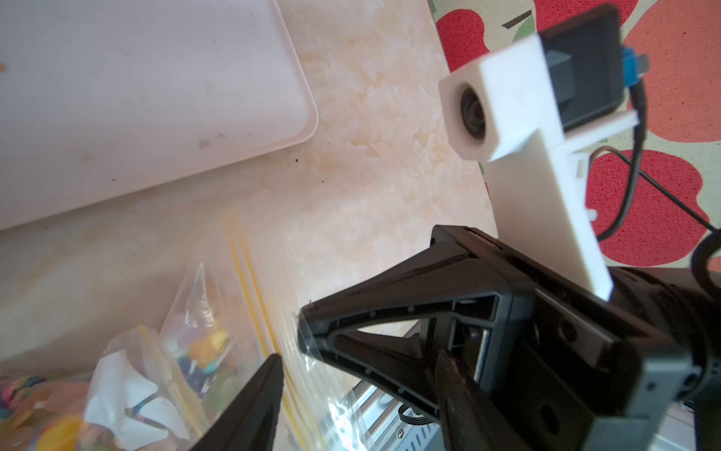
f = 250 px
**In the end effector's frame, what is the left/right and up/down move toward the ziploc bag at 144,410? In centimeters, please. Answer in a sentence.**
In the tool frame, pointing the fingers straight at the ziploc bag at 144,410 calls for a shift of 10.5 centimeters to the left and 4.8 centimeters down.

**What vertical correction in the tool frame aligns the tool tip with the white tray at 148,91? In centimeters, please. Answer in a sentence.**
The gripper's vertical error to the white tray at 148,91, expressed in its own frame, is 8.3 centimeters up.

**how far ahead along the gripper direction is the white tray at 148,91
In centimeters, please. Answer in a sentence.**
Projected onto the approach axis, the distance from the fingertips to the white tray at 148,91 comes to 18.0 centimeters.

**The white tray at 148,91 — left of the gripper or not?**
yes

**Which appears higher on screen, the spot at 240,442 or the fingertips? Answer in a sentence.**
The fingertips are higher in the picture.

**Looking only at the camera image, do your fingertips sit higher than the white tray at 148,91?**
No.

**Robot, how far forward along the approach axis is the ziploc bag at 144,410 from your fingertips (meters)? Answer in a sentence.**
Along the tool axis, the ziploc bag at 144,410 sits beyond the tool tip by 0.010 meters.

